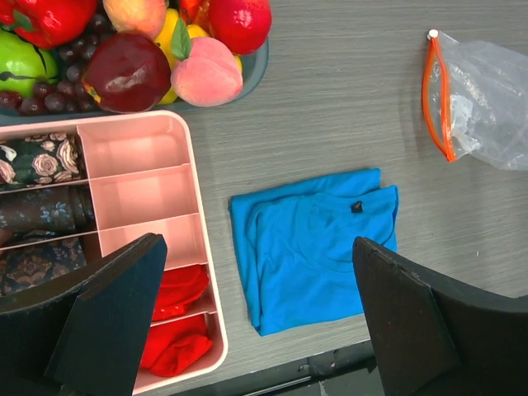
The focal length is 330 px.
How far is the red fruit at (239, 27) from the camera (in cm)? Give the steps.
True size ≈ 6.7 cm
Edge pixels: (210, 27), (270, 27)
Size in pixels = 270 - 210 = 60 px
Depth = focal length * true size / size in pixels = 330 * 6.7 / 60 = 36.9 cm
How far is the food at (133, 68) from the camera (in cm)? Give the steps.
True size ≈ 8.5 cm
Edge pixels: (99, 106), (155, 45)
Size in pixels = sqrt((155 - 99)^2 + (106 - 45)^2) = 83 px
Depth = focal length * true size / size in pixels = 330 * 8.5 / 83 = 33.8 cm
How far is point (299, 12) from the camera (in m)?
0.506
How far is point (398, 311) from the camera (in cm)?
9.9
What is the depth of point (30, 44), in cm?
34.5
